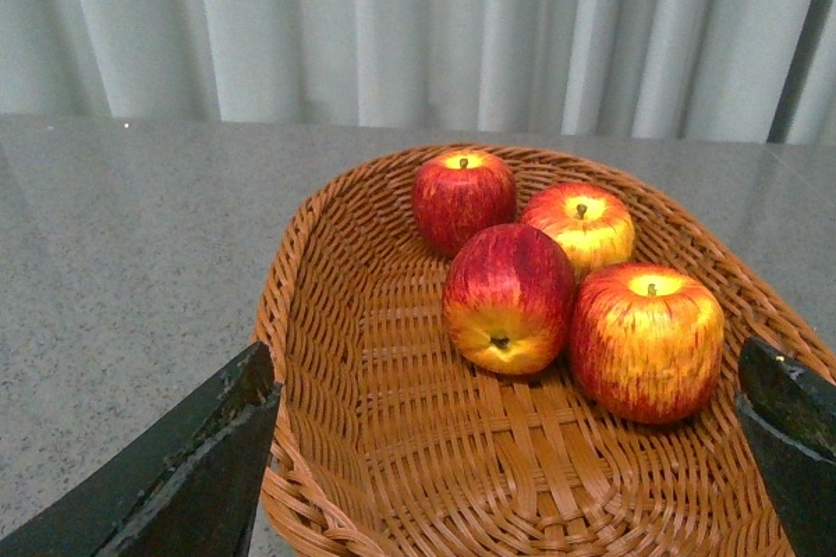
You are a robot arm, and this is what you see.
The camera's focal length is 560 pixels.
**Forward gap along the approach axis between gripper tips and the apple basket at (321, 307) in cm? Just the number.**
15.6

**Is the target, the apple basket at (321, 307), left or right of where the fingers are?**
left

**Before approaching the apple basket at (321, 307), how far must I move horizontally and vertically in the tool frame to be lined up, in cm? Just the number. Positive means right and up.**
[-7.4, -11.1]

